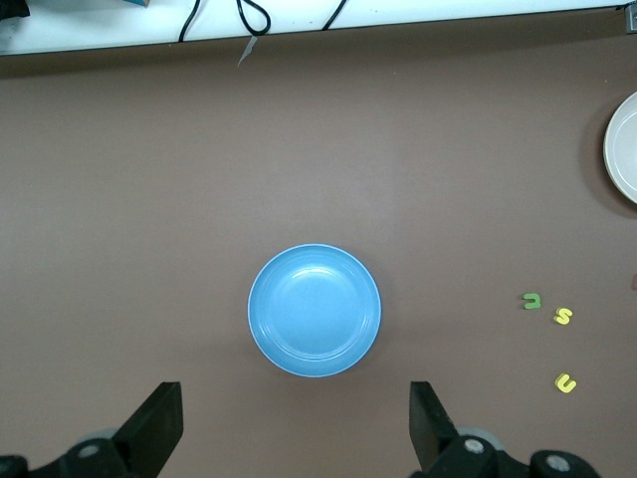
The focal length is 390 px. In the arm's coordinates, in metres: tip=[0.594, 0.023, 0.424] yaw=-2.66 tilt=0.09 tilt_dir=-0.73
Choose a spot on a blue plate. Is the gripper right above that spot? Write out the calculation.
Blue plate: at (315, 299)
Spot straight below the gripper: (324, 283)
Gap right in the image ~ -0.015 m
Gap up in the image ~ -0.024 m
Image right, in the arm's axes = (cos(yaw), sin(yaw)) = (cos(-2.66), sin(-2.66)) = (-0.886, -0.463)
Image up, in the arm's axes = (-sin(yaw), cos(yaw)) = (0.463, -0.886)
Move = gap right * image right + gap up * image up = -0.015 * (-0.886, -0.463) + (-0.024) * (0.463, -0.886) = (0.002, 0.028) m
New position = tip + move = (0.594, 0.023) + (0.002, 0.028) = (0.596, 0.051) m
Distance to move = sqrt(0.002**2 + 0.028**2) = 0.028 m
Lined up (within 0.02 m)? 0.028 >= 0.02, so no
